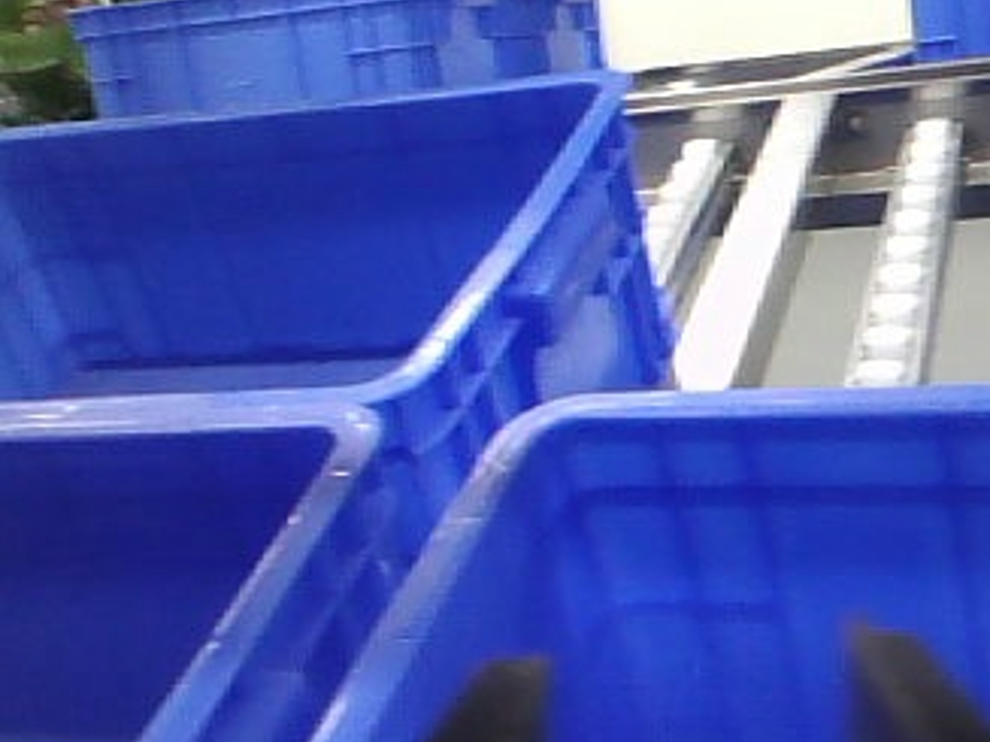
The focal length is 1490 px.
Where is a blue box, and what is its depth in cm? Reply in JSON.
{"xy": [361, 34], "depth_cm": 159.5}
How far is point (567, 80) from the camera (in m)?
0.802
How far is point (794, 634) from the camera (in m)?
0.517
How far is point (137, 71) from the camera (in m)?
1.690
